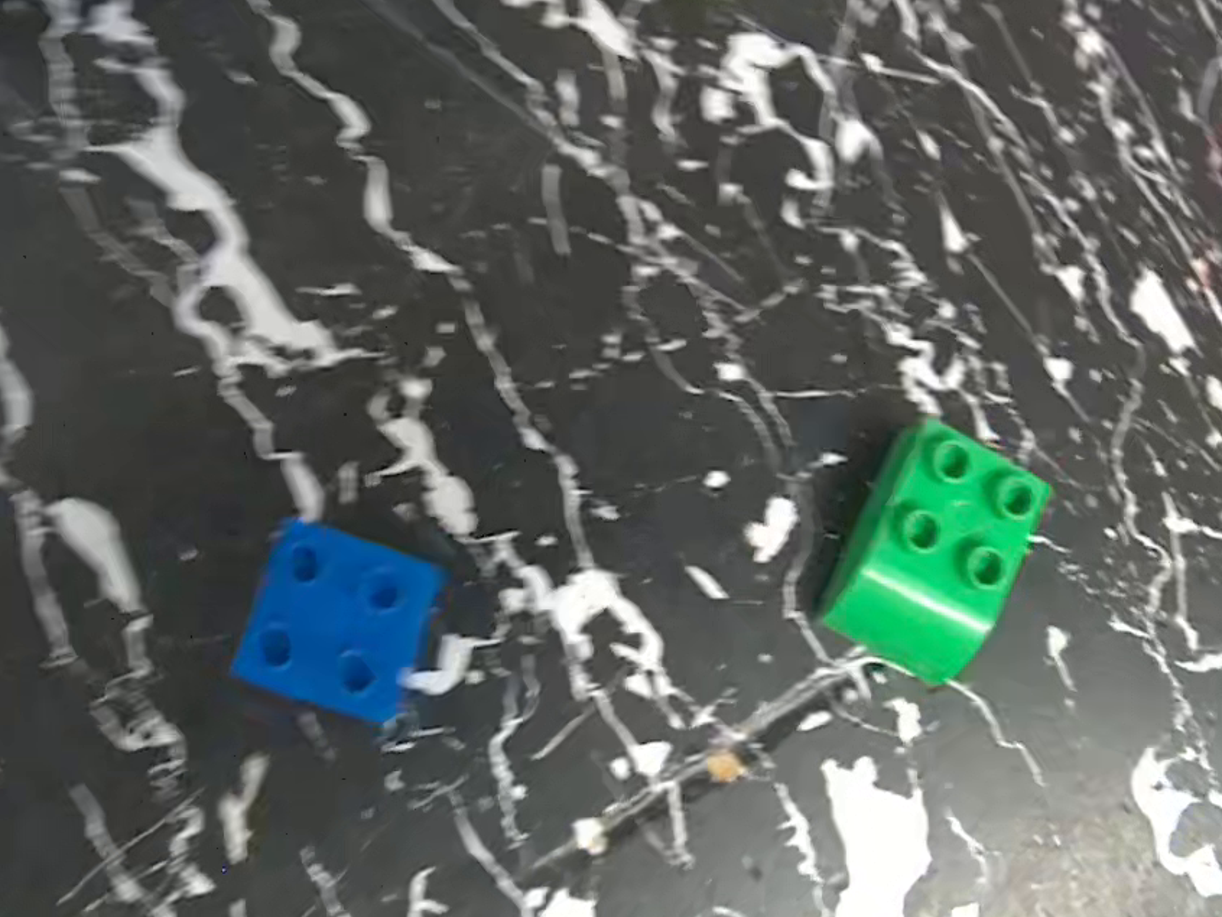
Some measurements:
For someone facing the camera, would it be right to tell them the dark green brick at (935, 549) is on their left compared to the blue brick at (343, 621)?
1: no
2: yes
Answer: 2
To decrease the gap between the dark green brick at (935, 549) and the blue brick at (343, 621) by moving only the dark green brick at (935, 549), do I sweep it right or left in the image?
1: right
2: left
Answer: 2
